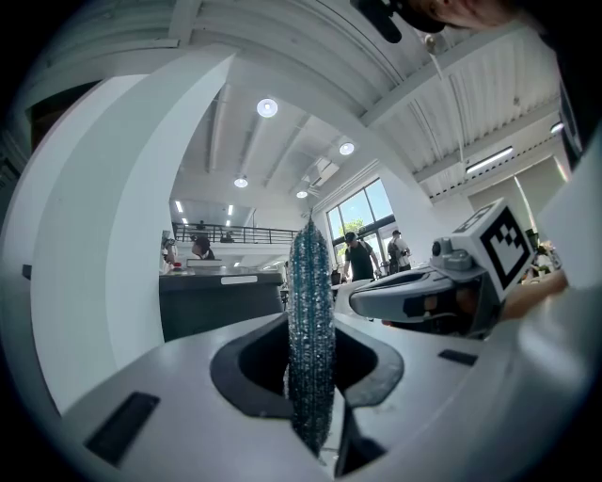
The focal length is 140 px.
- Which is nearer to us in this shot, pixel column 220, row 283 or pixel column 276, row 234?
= pixel column 220, row 283
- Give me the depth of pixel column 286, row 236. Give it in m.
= 7.02
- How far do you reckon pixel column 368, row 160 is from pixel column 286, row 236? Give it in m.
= 4.91
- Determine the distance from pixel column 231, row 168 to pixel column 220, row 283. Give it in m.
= 6.27
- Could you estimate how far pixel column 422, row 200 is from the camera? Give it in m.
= 3.11
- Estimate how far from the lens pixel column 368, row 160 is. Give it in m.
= 4.46
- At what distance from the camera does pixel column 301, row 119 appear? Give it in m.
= 3.55
